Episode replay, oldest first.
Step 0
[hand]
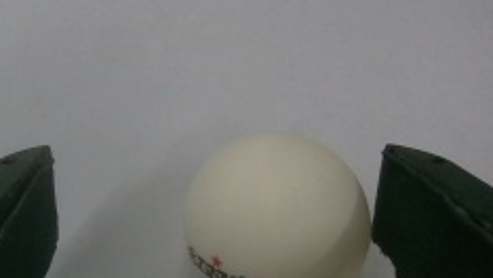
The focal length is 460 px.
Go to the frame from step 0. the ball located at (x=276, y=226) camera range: 8.6cm
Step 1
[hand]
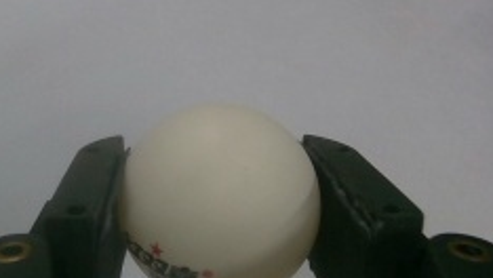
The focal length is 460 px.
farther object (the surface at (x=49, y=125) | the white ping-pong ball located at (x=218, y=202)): The surface at (x=49, y=125)
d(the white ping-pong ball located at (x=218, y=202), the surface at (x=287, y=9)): 24.7cm
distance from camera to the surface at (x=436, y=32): 33.3cm
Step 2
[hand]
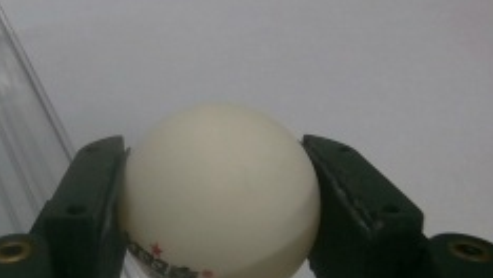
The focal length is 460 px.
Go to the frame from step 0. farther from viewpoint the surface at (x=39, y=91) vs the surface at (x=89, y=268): The surface at (x=39, y=91)
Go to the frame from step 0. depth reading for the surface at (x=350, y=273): 9.5cm
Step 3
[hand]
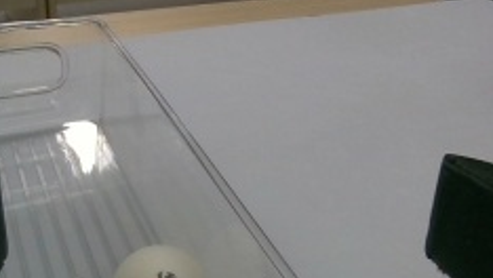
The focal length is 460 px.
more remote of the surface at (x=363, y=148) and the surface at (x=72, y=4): The surface at (x=72, y=4)
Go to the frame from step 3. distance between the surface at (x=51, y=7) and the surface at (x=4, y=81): 132.9cm
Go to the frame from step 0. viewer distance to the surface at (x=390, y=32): 17.8cm
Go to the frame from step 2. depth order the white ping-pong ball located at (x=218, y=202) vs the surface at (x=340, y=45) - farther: The surface at (x=340, y=45)
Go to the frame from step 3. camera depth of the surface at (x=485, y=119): 39.8cm
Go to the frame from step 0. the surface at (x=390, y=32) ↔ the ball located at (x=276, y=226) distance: 11.6cm
